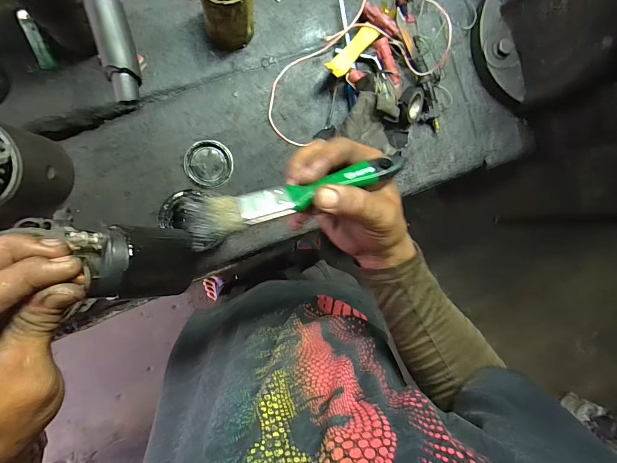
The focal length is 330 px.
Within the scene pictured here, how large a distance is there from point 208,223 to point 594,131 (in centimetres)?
59.2

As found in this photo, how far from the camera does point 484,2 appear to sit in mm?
567

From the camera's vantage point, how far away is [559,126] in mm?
551

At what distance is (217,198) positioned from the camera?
227 mm

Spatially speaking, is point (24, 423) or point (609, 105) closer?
point (24, 423)

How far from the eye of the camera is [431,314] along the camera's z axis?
0.341m

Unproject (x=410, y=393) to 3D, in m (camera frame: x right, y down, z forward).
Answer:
(0.092, 0.146, 0.297)

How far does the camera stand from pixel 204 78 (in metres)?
0.527

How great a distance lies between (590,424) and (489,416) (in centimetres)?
177.5

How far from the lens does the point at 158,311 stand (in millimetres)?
1361

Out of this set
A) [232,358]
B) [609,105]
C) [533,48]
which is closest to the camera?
[232,358]

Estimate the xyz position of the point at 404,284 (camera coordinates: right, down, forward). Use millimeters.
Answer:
(95, 53, 325)

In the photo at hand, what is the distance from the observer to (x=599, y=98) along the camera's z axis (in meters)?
0.468

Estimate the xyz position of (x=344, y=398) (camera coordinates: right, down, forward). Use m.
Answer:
(0.031, 0.140, 0.276)

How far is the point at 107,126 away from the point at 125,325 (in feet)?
3.573

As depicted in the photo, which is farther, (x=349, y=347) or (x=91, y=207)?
(x=91, y=207)

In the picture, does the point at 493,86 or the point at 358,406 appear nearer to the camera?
the point at 358,406

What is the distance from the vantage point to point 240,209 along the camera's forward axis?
0.229 metres

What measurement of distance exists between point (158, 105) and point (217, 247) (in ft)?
0.802

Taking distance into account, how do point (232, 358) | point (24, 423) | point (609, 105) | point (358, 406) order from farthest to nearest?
point (609, 105)
point (232, 358)
point (358, 406)
point (24, 423)

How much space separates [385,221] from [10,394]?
0.247m

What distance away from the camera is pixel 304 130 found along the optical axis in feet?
1.833

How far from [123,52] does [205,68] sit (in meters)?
0.263
